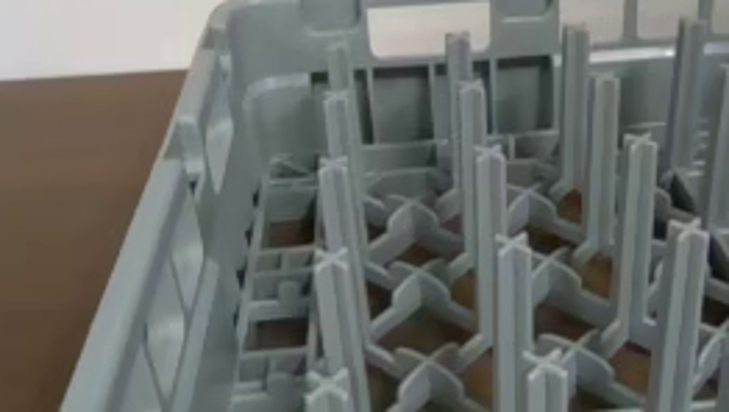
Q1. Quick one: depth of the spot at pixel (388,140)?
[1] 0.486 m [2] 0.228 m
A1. [1] 0.486 m

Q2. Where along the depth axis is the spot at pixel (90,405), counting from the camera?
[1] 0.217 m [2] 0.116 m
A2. [1] 0.217 m

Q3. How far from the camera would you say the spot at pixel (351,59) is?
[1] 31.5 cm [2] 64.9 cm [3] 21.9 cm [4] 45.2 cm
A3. [4] 45.2 cm

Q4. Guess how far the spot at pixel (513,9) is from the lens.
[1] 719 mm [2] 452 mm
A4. [2] 452 mm

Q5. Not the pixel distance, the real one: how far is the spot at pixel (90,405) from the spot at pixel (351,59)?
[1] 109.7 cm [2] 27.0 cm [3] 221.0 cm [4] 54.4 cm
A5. [2] 27.0 cm

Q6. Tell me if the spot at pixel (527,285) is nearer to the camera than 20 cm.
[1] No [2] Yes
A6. [1] No

